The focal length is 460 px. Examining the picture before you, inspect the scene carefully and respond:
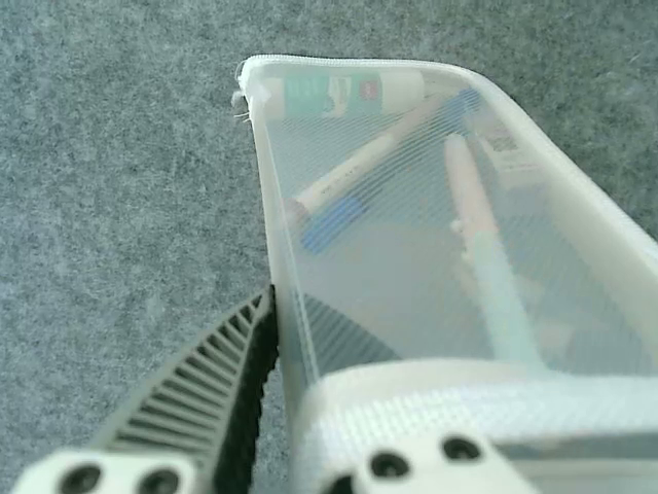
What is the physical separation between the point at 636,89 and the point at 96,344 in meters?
0.31

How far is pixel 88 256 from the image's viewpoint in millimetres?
238

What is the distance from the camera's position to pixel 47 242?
237mm

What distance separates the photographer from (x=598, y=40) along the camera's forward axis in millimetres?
234

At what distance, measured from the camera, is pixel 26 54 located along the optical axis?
0.741ft

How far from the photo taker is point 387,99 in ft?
0.76

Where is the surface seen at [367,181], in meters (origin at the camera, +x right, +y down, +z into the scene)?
(0.018, -0.032, 0.216)

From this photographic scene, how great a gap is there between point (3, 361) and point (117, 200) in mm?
105

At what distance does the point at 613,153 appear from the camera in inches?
9.46

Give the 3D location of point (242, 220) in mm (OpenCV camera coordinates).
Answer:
(-44, -15, 239)

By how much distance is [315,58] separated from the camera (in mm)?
231

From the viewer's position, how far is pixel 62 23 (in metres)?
0.23

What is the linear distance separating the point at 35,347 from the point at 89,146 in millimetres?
108

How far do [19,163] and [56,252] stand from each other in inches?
1.87
